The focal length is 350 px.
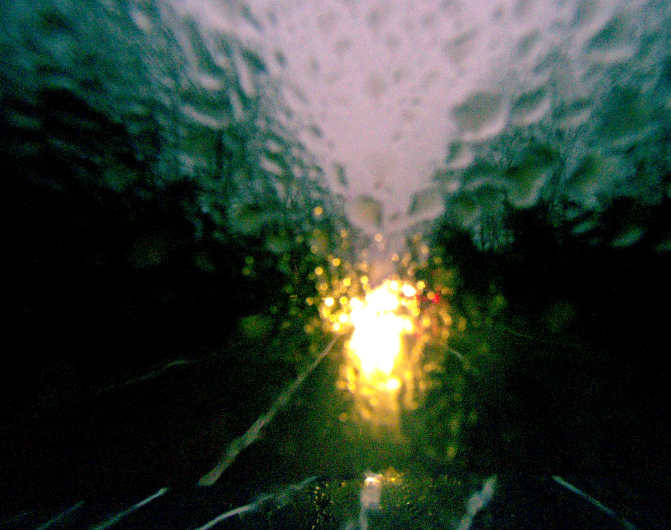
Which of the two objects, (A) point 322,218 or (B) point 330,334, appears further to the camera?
(A) point 322,218

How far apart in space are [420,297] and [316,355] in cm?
1584

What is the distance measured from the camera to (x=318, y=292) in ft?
171

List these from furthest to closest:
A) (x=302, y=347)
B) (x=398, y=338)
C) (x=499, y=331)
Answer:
(x=499, y=331) → (x=398, y=338) → (x=302, y=347)

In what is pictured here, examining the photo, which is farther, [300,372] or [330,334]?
[330,334]

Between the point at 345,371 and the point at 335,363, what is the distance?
0.95 metres

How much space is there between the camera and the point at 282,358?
32.7 ft

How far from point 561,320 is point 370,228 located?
182 ft

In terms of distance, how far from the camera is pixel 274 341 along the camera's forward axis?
1419 cm

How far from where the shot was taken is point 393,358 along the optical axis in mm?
8871

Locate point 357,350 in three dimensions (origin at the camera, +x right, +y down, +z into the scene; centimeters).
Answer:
(63, 250, 1019)

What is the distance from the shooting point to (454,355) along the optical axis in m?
8.73

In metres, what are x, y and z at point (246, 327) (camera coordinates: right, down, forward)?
(-5.33, 3.80, 21.90)

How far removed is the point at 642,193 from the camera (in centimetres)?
2808

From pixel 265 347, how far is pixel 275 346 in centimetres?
52

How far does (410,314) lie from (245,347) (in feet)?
49.1

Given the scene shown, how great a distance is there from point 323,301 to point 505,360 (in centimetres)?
4667

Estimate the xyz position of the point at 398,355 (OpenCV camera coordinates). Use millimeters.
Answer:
(1698, 2439, 9346)

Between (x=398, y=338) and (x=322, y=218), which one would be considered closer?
(x=398, y=338)

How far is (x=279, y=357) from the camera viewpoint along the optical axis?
10.6 meters

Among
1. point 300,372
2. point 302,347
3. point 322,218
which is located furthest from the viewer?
point 322,218

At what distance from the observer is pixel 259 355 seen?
35.9ft

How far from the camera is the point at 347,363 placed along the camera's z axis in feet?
27.8
